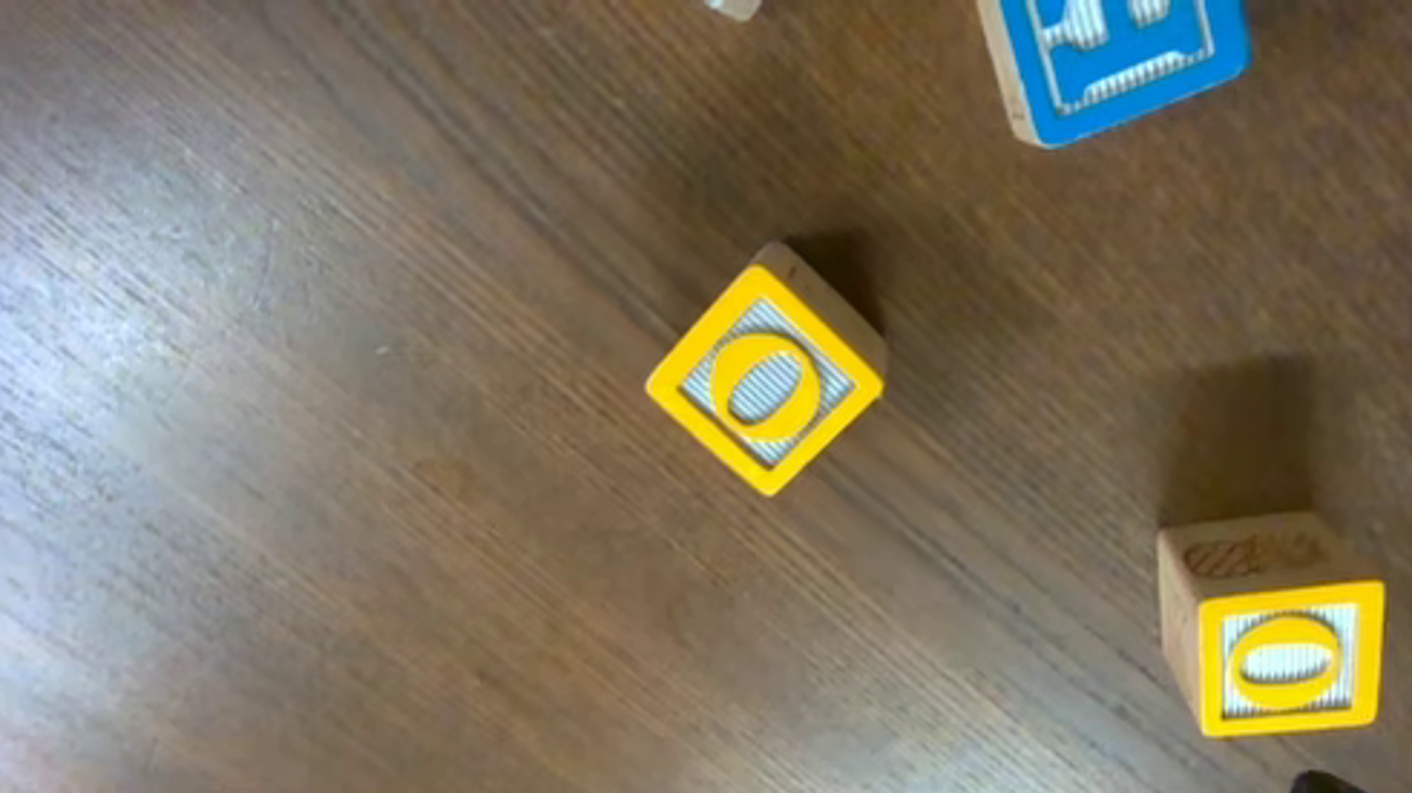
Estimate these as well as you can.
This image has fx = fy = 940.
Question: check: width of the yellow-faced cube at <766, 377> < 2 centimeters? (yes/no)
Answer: no

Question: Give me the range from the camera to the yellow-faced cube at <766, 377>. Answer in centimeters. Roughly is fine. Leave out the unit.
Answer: 16

